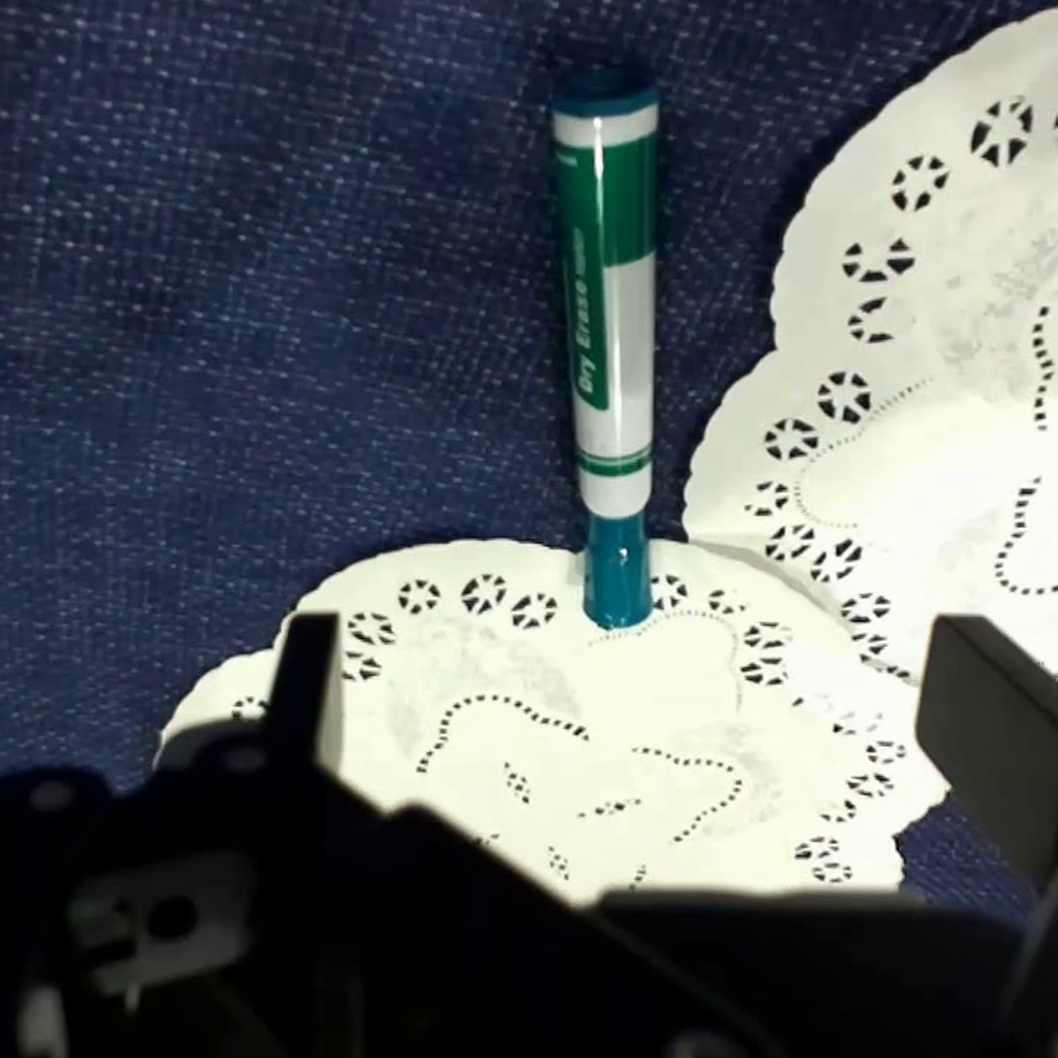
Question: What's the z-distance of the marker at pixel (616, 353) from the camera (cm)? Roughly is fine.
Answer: 23 centimeters

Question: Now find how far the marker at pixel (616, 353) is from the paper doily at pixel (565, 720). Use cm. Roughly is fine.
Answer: 13 centimeters

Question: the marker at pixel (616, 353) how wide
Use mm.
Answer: 18 millimeters

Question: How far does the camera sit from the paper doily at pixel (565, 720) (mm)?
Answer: 315 millimeters

